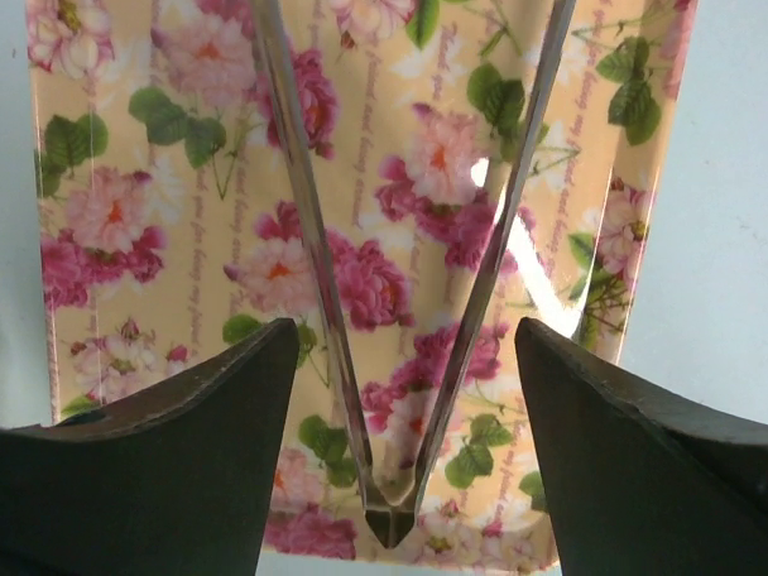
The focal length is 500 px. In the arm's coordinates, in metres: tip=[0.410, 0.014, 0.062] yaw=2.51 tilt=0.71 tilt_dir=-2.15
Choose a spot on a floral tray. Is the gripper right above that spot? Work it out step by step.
Floral tray: pixel (172, 248)
Going straight down, the gripper lands at: (412, 301)
Offset right in the picture ~ -0.091 m
Offset up in the picture ~ 0.021 m
Picture right, in the arm's axes = (cos(yaw), sin(yaw)) = (cos(2.51), sin(2.51)) = (-0.807, 0.590)
Picture up, in the arm's axes = (-sin(yaw), cos(yaw)) = (-0.590, -0.807)
Move = offset right * picture right + offset up * picture up = -0.091 * (-0.807, 0.590) + 0.021 * (-0.590, -0.807) = (0.061, -0.071) m
New position = tip + move = (0.410, 0.014) + (0.061, -0.071) = (0.471, -0.057) m
Distance to move = sqrt(0.061**2 + (-0.071)**2) = 0.094 m
Lined up (within 0.02 m)? 0.094 >= 0.02, so no
